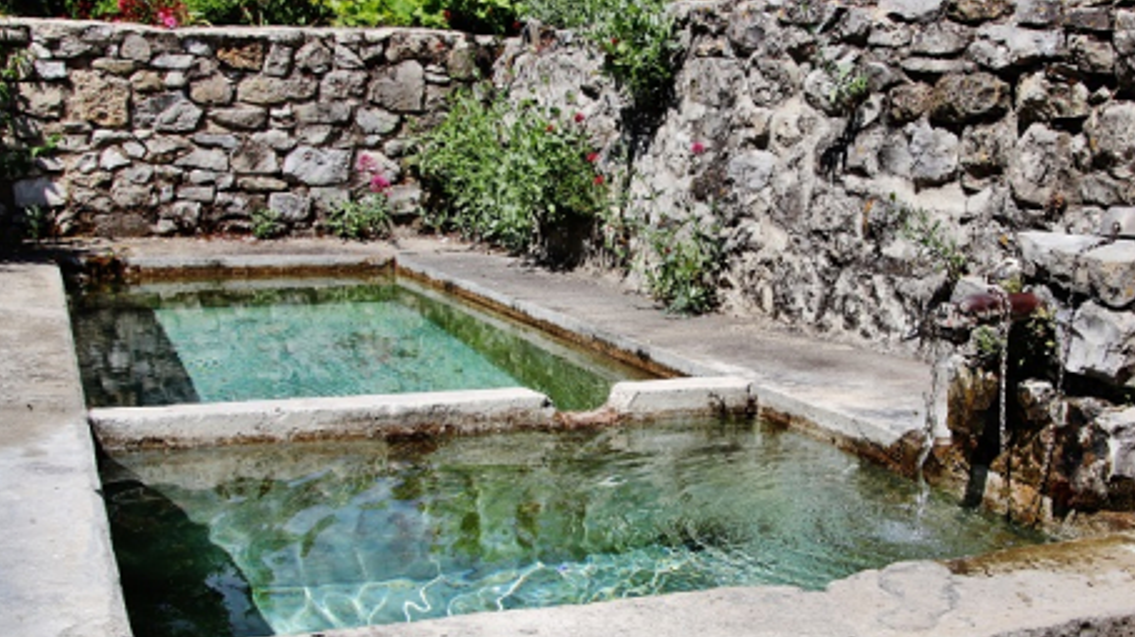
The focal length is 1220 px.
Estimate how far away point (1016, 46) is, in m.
4.238
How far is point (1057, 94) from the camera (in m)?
4.088
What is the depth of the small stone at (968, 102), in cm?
444.1
